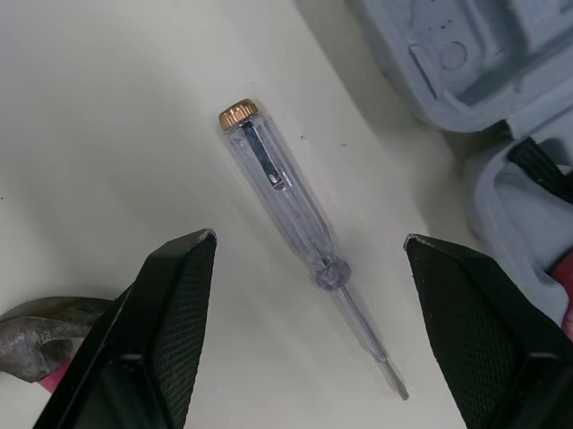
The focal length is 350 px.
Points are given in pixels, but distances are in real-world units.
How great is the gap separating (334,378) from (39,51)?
0.145m

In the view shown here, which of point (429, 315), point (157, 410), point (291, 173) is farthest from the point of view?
point (291, 173)

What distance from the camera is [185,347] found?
7.3 centimetres

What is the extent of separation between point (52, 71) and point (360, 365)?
14.1 centimetres

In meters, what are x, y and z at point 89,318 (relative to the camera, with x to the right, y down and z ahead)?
(-0.065, 0.034, 0.114)

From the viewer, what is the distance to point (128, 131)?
108 mm

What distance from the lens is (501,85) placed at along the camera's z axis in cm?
8.8

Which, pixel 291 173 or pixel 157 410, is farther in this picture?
pixel 291 173

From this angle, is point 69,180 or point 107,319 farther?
point 69,180

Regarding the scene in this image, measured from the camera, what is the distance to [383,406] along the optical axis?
0.441ft

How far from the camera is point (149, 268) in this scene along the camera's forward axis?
0.072 meters

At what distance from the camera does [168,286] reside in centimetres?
6.7

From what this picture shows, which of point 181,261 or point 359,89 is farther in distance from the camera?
point 359,89

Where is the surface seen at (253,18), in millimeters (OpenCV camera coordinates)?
(-10, -58, 101)

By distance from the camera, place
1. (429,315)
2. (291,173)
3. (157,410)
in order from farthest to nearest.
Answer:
(291,173) > (429,315) > (157,410)

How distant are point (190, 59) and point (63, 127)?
0.147 feet

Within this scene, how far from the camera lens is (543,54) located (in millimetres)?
91

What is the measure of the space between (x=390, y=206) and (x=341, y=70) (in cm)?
4.6

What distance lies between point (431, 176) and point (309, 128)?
0.140 ft

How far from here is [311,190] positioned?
11.5 cm

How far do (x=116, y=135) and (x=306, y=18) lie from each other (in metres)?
0.067

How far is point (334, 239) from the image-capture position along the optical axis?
0.390 feet

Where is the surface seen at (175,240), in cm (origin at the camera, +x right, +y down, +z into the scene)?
(-3.1, 0.7, 9.6)
